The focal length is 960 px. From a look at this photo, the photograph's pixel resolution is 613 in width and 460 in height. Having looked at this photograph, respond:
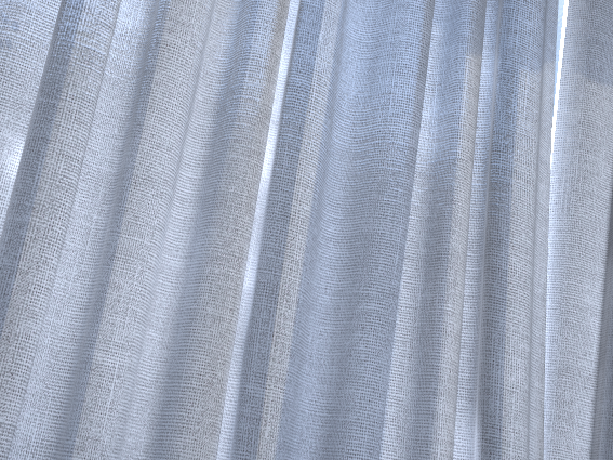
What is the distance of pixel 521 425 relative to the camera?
1334mm

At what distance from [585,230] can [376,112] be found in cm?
40

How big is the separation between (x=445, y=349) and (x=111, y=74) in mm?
584

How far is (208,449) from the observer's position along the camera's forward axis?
1.17 metres

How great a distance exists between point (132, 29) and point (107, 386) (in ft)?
1.62

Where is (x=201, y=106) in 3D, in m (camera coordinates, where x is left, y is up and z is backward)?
(0.15, 0.17, -1.34)

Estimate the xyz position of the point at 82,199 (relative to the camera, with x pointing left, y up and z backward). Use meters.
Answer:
(0.29, 0.04, -1.24)

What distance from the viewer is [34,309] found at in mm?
1140

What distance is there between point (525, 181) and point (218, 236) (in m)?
0.49

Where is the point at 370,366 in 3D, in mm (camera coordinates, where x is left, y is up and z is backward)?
(-85, -182, -1271)

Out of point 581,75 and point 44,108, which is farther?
point 581,75

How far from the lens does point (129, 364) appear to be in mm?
1179

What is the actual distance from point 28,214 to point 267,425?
0.39 meters

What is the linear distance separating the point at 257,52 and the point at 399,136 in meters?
0.23

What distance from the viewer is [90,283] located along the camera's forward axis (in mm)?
1215

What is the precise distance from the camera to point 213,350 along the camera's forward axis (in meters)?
1.21

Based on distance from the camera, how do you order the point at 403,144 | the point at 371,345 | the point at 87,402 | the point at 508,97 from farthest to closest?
1. the point at 508,97
2. the point at 403,144
3. the point at 371,345
4. the point at 87,402

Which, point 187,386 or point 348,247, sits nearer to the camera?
point 187,386

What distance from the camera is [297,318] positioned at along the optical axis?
1266 millimetres

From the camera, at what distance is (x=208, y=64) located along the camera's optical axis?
1.36m

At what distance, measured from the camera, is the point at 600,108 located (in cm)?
160

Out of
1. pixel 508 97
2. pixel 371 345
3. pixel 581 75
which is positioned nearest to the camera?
pixel 371 345
